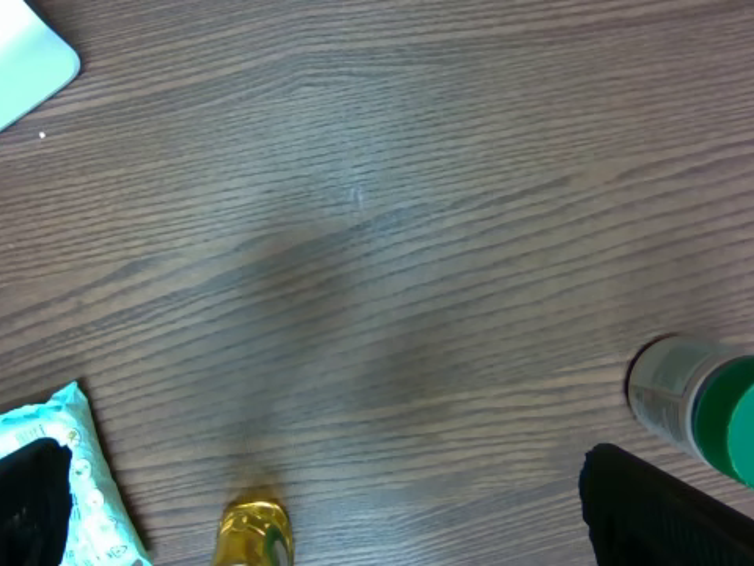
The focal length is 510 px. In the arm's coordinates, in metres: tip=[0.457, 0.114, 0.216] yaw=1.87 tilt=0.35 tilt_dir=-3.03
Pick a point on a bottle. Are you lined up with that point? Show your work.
Bottle: pixel (742, 407)
Going straight down, the gripper lands at: (316, 307)
Offset right in the image ≈ 0.204 m
Offset up in the image ≈ -0.038 m
Image right, in the arm's axes = (cos(yaw), sin(yaw)) = (cos(1.87), sin(1.87)) = (-0.295, 0.956)
Image up, in the arm's axes = (-sin(yaw), cos(yaw)) = (-0.956, -0.295)
Move = offset right * image right + offset up * image up = 0.204 * (-0.295, 0.956) + (-0.038) * (-0.956, -0.295) = (-0.024, 0.206) m
New position = tip + move = (0.457, 0.114) + (-0.024, 0.206) = (0.433, 0.320) m
Length of the move = sqrt((-0.024)^2 + 0.206^2) = 0.207 m
Lined up (within 0.02 m)? 0.207 >= 0.02, so no
